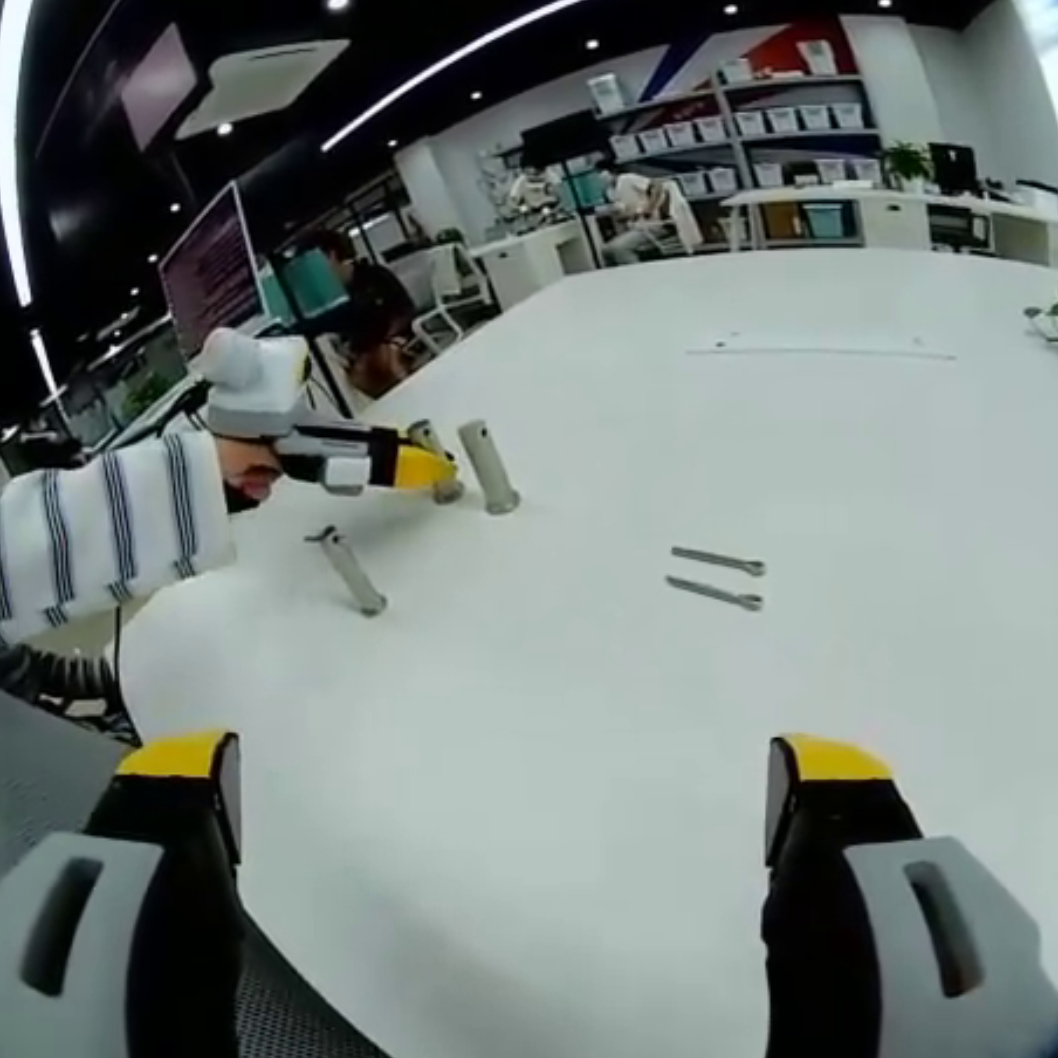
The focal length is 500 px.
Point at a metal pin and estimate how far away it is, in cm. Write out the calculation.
Position in the image: (502, 499)
Opposite edges: (466, 423), (506, 510)
Size in the image = √((506 − 466)² + (510 − 423)²) = 96 px
Physical size ≈ 6.7 cm
Distance = focal length × physical size / size in the image = 500 × 6.7 / 96 = 34.9 cm
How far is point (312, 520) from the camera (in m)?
0.460
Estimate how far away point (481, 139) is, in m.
4.675
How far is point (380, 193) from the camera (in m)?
5.052
